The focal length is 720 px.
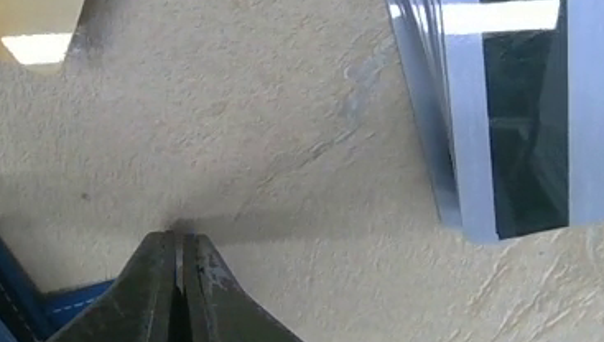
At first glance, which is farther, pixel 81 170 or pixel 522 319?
pixel 522 319

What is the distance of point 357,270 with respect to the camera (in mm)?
162

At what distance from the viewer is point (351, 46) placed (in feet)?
0.43

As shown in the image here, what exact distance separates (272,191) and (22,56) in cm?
5.8

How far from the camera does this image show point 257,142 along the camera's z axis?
0.466 ft

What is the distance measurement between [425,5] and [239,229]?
2.50 inches

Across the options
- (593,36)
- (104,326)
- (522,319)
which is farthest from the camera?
(522,319)

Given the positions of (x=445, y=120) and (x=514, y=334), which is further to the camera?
(x=514, y=334)

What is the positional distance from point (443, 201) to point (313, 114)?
0.111 ft

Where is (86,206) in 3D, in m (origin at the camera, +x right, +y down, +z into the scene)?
(-0.046, 0.008, 0.147)

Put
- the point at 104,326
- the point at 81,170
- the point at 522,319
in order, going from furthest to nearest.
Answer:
1. the point at 522,319
2. the point at 81,170
3. the point at 104,326

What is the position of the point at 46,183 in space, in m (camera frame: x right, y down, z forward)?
(-0.053, 0.003, 0.143)

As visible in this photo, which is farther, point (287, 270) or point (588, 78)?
point (287, 270)

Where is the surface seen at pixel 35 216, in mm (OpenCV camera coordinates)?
(-57, 10, 148)

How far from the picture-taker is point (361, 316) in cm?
17.0

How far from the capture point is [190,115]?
13.7 cm

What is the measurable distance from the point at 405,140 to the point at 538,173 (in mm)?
26

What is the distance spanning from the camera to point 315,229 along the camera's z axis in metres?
0.15

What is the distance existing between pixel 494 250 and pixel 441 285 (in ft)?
0.04

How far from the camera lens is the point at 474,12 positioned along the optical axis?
11.3 cm

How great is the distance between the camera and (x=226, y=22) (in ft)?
0.42

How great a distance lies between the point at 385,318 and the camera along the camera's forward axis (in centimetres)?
17.1

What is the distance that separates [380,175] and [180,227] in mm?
43
